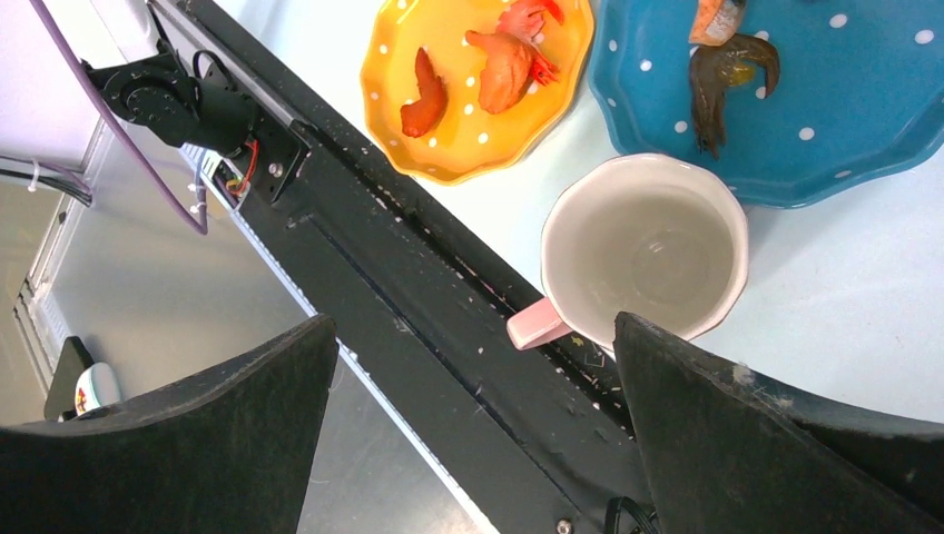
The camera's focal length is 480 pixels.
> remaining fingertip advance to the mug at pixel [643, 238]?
0.110 m
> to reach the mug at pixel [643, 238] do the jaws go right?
yes
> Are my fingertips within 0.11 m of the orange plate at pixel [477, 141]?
no
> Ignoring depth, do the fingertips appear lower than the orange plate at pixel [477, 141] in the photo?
yes
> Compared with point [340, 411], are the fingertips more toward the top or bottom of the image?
top
